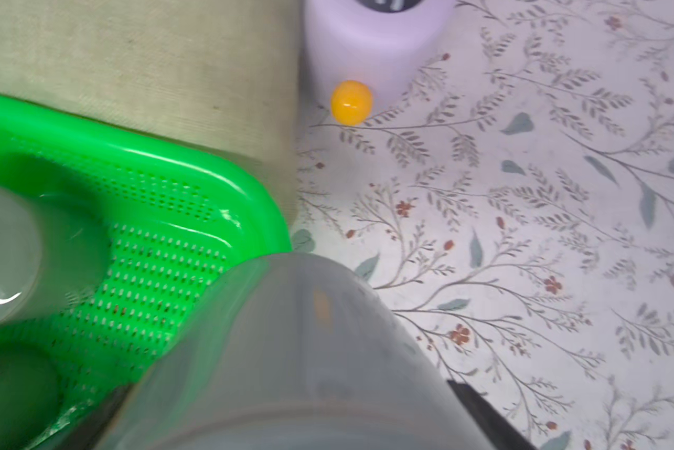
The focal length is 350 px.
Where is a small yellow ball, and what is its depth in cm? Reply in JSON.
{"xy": [352, 101], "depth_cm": 25.2}
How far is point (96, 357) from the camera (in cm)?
28.1
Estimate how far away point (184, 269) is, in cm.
29.4
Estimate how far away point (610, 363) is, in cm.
29.3
